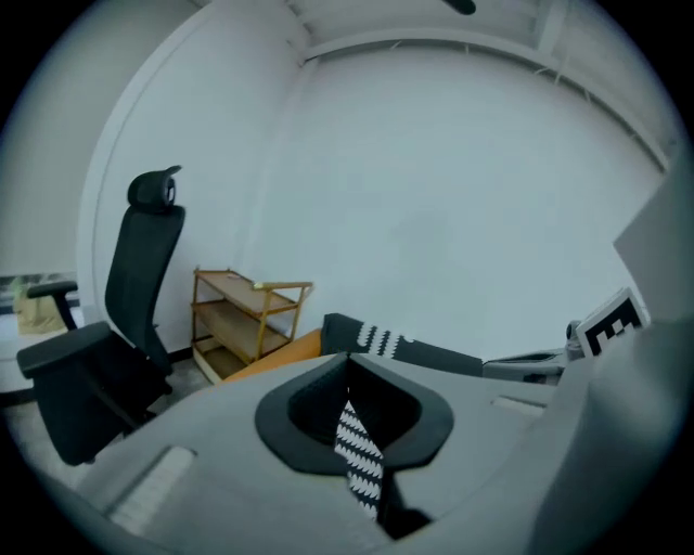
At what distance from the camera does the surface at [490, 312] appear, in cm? approximately 62.6 centimeters
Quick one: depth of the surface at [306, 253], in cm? approximately 92.7 centimeters
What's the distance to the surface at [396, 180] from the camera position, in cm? approximately 76.8 centimeters
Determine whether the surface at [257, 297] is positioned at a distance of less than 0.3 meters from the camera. nope
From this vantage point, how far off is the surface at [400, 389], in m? approximately 0.060 meters
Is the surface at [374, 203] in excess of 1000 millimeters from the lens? nope
